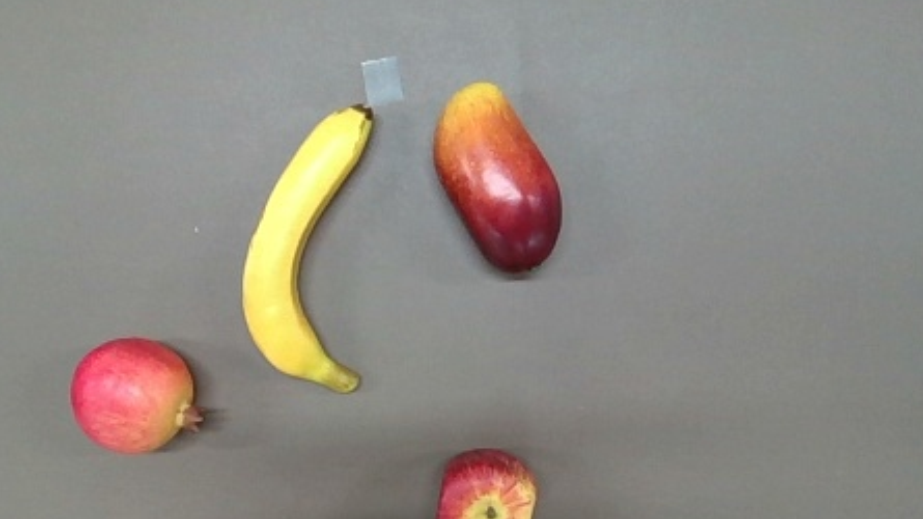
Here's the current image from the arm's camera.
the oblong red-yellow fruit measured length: 0.113 metres
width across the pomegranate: 0.078 metres
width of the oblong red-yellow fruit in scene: 0.063 metres
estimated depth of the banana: 0.521 metres
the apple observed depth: 0.508 metres
